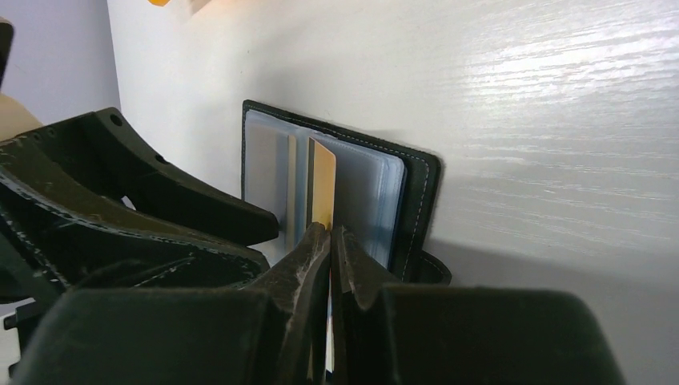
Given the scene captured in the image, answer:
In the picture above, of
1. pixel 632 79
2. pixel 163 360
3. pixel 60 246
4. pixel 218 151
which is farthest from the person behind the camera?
pixel 218 151

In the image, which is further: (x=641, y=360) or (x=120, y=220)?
(x=120, y=220)

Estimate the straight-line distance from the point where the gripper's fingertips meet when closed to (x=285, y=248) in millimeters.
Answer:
73

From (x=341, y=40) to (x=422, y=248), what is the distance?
105 millimetres

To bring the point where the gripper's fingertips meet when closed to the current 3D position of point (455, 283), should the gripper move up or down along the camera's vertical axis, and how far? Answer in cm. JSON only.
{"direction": "down", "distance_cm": 1.8}

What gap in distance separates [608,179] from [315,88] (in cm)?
13.5

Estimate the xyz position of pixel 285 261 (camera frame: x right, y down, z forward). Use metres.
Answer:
(-0.015, 0.020, 0.100)

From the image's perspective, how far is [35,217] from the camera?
0.14 metres

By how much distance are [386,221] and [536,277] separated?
59 millimetres

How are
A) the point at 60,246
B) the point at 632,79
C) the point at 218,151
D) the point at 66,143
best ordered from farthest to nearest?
the point at 218,151 > the point at 66,143 > the point at 60,246 > the point at 632,79

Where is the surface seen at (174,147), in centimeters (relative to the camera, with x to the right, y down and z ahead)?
(-18.0, -4.9, 38.1)

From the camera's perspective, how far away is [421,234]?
0.14 metres

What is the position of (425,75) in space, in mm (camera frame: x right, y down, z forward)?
(35, -45, 135)

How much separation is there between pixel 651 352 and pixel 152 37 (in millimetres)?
470

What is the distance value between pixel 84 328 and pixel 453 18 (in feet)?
0.44

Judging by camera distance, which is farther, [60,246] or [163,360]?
[60,246]

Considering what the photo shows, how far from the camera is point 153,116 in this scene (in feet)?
1.40

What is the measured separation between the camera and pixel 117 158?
0.18 m

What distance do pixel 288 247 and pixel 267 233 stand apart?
0.054 feet

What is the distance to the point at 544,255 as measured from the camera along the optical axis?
11.1cm

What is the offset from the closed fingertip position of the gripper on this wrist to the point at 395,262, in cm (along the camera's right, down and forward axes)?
(2.8, 1.3, 0.1)

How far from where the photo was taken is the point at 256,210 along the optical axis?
20.2cm

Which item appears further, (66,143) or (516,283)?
(66,143)

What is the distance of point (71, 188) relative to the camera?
143 millimetres

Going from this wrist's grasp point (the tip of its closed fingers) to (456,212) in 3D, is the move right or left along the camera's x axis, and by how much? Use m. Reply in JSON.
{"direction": "right", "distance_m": 0.048}

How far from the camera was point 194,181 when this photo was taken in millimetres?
199

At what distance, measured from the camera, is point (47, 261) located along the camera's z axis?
0.14 meters
